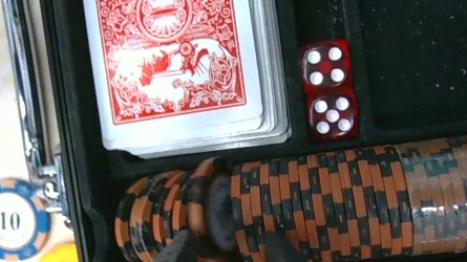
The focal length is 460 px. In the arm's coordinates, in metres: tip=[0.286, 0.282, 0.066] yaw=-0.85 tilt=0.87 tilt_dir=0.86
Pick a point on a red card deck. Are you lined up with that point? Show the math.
Red card deck: pixel (172, 27)
Going straight down, the gripper lands at: (235, 237)
Gap right in the image ≈ -0.027 m
Gap up in the image ≈ 0.075 m
Image right, in the arm's axes = (cos(yaw), sin(yaw)) = (cos(-0.85), sin(-0.85)) = (0.660, -0.751)
Image up, in the arm's axes = (-sin(yaw), cos(yaw)) = (0.751, 0.660)
Move = gap right * image right + gap up * image up = -0.027 * (0.660, -0.751) + 0.075 * (0.751, 0.660) = (0.039, 0.070) m
New position = tip + move = (0.286, 0.282) + (0.039, 0.070) = (0.325, 0.352) m
Distance to move = sqrt(0.039^2 + 0.070^2) = 0.080 m
Lined up (within 0.02 m)? 0.080 >= 0.02, so no
